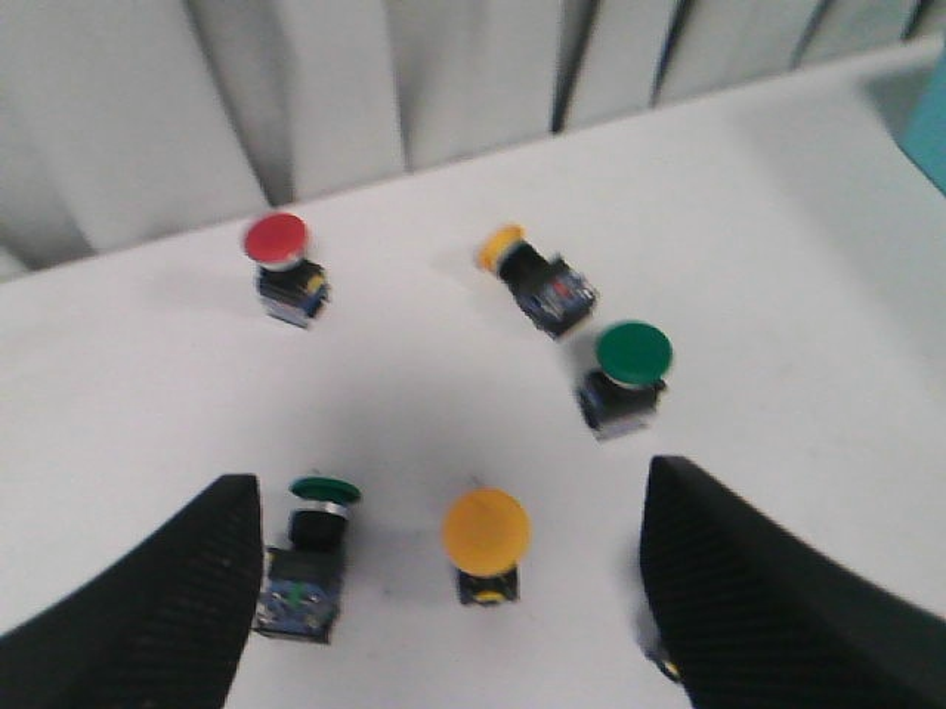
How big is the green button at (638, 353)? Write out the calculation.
Real size ~ 3.7 cm
Endpoints: (596, 353), (671, 353)
Apparent size = 671 - 596 = 75 px
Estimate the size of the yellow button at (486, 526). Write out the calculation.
Real size ~ 3.6 cm
Endpoints: (486, 489), (486, 576)
Apparent size = 576 - 489 = 87 px
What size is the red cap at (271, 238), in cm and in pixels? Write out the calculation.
Real size ~ 3.6 cm
Endpoints: (244, 238), (306, 238)
Apparent size = 306 - 244 = 62 px
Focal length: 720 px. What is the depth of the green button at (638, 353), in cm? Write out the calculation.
Depth = focal length * real size / apparent size = 720 * 3.7 / 75 = 35.5 cm
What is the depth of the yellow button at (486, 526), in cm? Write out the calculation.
Depth = focal length * real size / apparent size = 720 * 3.6 / 87 = 29.8 cm
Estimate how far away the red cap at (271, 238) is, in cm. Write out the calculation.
Depth = focal length * real size / apparent size = 720 * 3.6 / 62 = 41.8 cm
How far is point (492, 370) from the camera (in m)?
0.449
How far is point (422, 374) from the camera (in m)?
0.450
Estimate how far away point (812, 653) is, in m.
0.069
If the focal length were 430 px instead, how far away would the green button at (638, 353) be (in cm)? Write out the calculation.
Depth = focal length * real size / apparent size = 430 * 3.7 / 75 = 21.2 cm
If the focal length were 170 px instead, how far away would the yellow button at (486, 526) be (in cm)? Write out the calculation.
Depth = focal length * real size / apparent size = 170 * 3.6 / 87 = 7.0 cm
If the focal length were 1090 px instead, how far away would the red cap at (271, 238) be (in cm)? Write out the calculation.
Depth = focal length * real size / apparent size = 1090 * 3.6 / 62 = 63.3 cm
